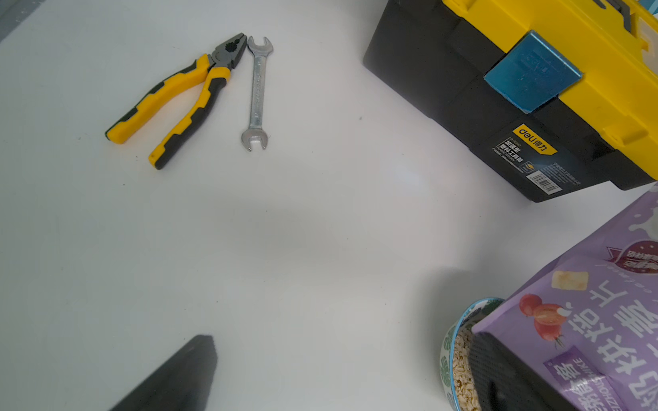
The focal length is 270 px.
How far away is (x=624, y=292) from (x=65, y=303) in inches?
15.99

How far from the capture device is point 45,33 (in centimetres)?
26.0

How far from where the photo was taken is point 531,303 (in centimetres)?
22.7

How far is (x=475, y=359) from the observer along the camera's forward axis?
0.093 metres

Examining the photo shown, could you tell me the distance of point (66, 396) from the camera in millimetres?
194

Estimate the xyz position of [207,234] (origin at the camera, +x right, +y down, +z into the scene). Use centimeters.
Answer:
(-10.9, 2.4, 24.9)

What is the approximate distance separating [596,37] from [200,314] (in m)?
0.409

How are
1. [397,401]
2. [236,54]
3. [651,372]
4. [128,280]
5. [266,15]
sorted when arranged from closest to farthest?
[651,372]
[128,280]
[397,401]
[236,54]
[266,15]

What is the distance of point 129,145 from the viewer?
25.1 centimetres

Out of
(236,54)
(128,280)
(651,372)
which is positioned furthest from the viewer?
(236,54)

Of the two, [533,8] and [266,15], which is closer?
[533,8]

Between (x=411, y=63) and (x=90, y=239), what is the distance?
36.4 centimetres

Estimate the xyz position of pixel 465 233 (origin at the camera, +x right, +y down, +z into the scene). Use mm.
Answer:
(173, 32, 334)

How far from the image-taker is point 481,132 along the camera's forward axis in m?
0.346

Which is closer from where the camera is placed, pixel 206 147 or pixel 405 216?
pixel 206 147

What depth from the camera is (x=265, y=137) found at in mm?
289

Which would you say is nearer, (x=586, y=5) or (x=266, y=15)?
(x=586, y=5)

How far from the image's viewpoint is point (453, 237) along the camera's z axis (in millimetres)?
327

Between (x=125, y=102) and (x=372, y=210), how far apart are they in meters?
0.267

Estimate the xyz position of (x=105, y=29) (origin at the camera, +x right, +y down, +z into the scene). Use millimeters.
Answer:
(-229, -170, 278)

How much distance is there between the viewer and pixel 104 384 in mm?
201

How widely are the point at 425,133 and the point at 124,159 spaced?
1.131ft

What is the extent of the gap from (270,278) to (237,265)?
32 mm
